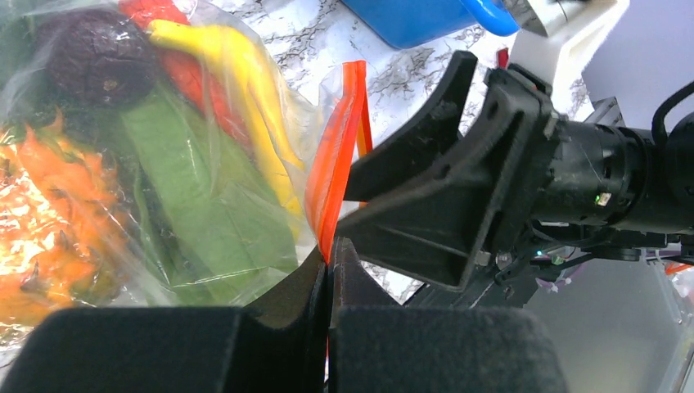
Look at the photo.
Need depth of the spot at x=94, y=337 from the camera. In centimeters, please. 3.2 cm
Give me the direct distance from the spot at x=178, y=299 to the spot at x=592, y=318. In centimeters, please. 59.5 cm
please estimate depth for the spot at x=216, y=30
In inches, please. 8.1 in
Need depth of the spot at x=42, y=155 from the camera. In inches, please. 6.9 in
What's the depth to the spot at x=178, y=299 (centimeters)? 21.9 cm
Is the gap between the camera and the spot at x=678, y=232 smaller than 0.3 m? Yes
